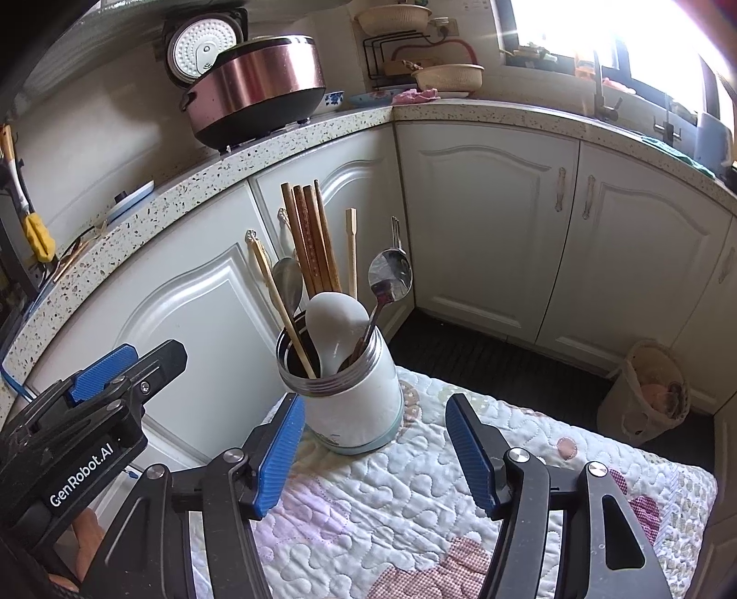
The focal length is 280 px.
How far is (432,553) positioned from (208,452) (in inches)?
17.35

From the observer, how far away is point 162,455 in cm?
34.9

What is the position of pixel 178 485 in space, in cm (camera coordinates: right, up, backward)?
(-5.7, -4.7, -6.0)

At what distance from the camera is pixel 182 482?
62 mm

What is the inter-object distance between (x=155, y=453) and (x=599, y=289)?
1.037 meters

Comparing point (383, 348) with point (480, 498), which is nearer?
point (480, 498)

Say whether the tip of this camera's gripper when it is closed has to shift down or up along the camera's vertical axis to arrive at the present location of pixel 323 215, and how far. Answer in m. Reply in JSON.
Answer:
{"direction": "up", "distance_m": 0.130}

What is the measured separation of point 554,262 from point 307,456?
2.342 feet

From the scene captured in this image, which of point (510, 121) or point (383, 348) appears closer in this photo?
point (383, 348)

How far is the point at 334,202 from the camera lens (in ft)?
1.763

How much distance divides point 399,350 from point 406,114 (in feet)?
2.398

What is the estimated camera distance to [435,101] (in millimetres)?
523

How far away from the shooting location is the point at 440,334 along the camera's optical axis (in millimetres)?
1001

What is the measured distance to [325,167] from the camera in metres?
0.477

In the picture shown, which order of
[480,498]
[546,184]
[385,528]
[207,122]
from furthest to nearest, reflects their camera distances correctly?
[546,184], [207,122], [385,528], [480,498]

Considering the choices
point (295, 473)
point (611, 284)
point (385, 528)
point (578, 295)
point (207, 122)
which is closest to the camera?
point (385, 528)

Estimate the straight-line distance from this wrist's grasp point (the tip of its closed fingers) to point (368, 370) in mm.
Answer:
79

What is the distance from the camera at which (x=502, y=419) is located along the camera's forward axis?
10.35 inches

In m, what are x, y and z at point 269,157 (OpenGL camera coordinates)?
(-0.151, 0.253, -0.351)

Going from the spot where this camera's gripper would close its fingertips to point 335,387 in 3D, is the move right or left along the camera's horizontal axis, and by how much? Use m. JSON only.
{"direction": "left", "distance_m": 0.026}

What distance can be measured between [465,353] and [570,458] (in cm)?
73.3

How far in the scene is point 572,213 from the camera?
0.498m

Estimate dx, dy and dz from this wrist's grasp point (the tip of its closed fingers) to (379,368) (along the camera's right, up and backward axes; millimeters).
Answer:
(6, 4, -88)

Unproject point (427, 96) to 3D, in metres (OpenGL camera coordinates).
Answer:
(0.143, 0.583, -0.535)

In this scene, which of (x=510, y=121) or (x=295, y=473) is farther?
(x=510, y=121)

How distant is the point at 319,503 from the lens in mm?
236

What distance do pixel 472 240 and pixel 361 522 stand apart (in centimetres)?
72.4
